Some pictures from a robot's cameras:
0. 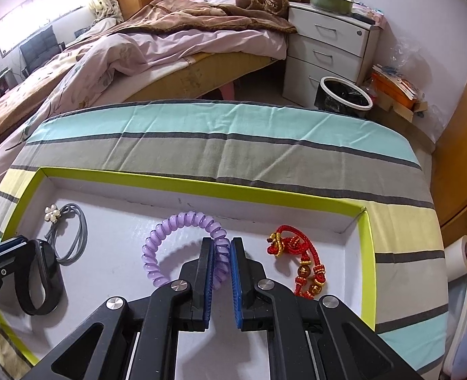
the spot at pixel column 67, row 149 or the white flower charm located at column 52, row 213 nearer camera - the white flower charm located at column 52, row 213
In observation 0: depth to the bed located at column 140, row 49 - 0.52 m
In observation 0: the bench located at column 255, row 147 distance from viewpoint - 0.18 m
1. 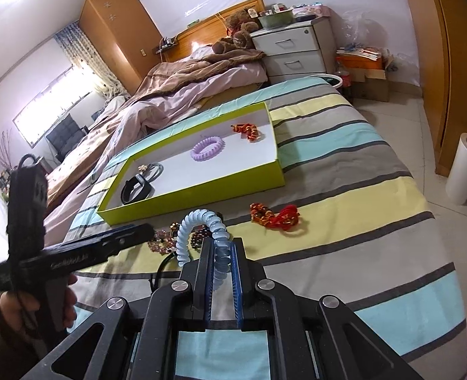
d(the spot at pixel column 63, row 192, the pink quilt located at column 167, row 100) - 0.66 m
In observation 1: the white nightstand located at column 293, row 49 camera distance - 0.93 m
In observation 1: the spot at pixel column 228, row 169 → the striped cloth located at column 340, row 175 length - 0.14 m
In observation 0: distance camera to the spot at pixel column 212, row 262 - 0.10 m
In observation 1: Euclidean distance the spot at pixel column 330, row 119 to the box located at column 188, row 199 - 0.22 m
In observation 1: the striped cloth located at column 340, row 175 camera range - 0.19 m
